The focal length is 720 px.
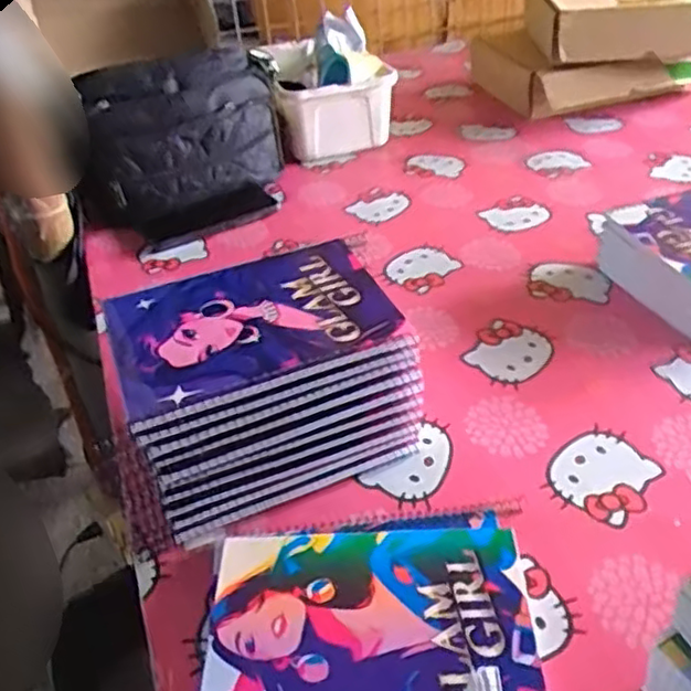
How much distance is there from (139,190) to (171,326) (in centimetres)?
38.4

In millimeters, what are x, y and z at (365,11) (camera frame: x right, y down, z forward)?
(39, -633, 1370)

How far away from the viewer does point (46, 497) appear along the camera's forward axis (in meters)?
1.686

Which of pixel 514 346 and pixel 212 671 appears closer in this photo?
pixel 212 671

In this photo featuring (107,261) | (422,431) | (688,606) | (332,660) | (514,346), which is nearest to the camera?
(688,606)

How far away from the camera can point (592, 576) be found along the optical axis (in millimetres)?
471

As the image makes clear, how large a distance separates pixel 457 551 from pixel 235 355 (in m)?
0.197

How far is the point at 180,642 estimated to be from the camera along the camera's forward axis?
1.506 feet

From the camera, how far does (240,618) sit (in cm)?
45.3

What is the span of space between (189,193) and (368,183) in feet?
0.744

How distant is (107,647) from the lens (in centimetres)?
107.1

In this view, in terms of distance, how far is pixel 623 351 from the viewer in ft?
2.123

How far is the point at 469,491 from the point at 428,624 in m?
0.114

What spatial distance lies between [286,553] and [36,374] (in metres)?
1.191

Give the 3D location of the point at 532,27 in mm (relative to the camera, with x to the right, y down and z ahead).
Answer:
(308, -524, 1189)

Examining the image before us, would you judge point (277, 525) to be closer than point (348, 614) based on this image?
No

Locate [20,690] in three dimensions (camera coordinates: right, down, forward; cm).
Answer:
(-57.2, 60.7, 127.2)

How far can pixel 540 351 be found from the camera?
2.154 feet

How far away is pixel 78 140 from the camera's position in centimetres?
85.2

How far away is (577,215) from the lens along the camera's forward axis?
0.852 metres

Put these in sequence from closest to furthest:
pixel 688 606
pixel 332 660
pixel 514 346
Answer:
1. pixel 688 606
2. pixel 332 660
3. pixel 514 346

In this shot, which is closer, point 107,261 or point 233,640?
point 233,640

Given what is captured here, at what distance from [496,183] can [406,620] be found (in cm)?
63.4
